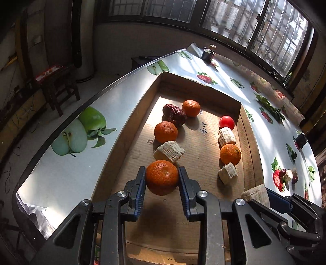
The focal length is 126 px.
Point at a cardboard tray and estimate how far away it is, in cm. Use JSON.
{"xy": [249, 142], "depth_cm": 19.4}
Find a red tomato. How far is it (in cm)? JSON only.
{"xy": [226, 122], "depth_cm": 20.6}
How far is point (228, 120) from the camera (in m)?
0.205
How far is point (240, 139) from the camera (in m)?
0.223
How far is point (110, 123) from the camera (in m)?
0.179
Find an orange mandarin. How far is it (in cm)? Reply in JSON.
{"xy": [162, 176], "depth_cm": 10.2}
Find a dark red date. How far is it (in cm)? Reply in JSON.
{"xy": [174, 116], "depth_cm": 18.8}
